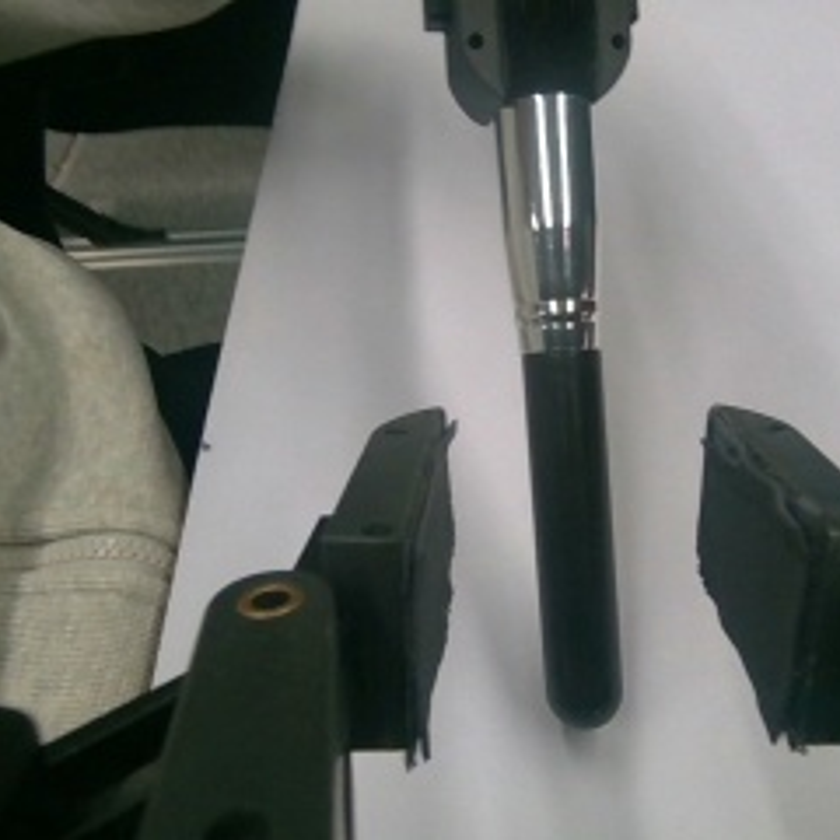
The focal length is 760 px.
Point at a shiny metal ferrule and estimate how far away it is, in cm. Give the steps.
Location: (544, 127)
Edges: (542, 95), (560, 347)
Size in pixels = sqrt((560 - 542)^2 + (347 - 95)^2) = 253 px
Physical size: about 4.9 cm
Depth = focal length * physical size / size in pixels = 760 * 4.9 / 253 = 14.7 cm
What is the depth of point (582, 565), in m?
0.152
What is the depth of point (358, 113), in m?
0.350
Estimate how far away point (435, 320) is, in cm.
25.7
